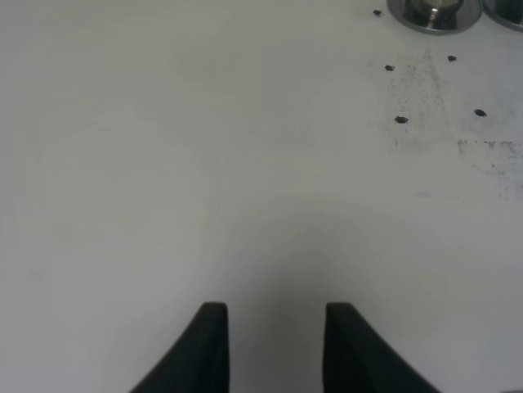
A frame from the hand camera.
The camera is 11.8 inches above the work surface.
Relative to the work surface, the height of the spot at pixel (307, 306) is 0.0 inches.
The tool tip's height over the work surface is 7.1 inches.
